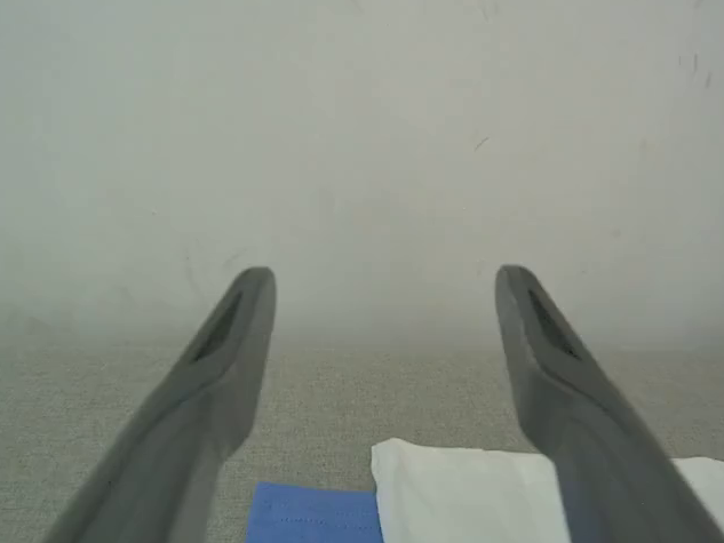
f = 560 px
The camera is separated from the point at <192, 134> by 42cm.
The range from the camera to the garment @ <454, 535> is 31cm.
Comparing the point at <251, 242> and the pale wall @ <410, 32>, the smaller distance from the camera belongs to the pale wall @ <410, 32>.
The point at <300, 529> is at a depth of 31cm.
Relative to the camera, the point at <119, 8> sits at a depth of 35cm.
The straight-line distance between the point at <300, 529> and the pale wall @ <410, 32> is 31cm.
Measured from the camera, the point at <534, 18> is 37cm away.
